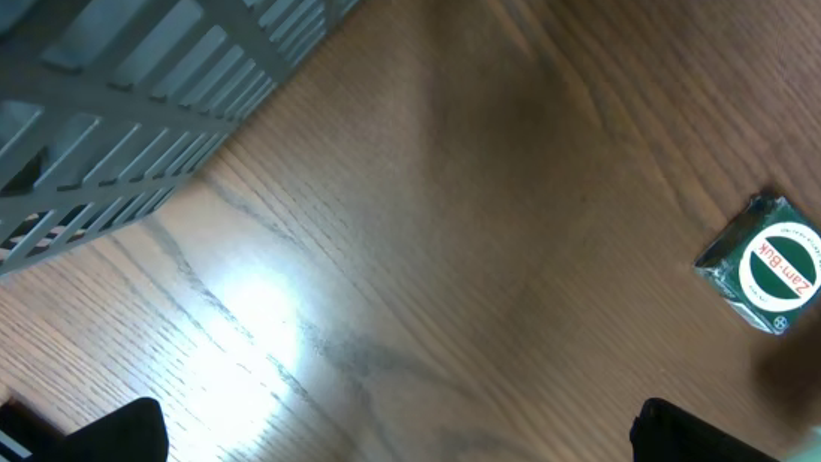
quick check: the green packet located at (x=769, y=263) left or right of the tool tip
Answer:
Right.
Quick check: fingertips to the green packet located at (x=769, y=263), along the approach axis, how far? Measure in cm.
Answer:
19.8 cm.
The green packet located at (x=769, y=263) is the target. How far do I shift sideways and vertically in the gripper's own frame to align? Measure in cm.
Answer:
Right: 23.4 cm; down: 6.4 cm.
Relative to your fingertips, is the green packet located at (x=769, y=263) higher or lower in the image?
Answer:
Higher.
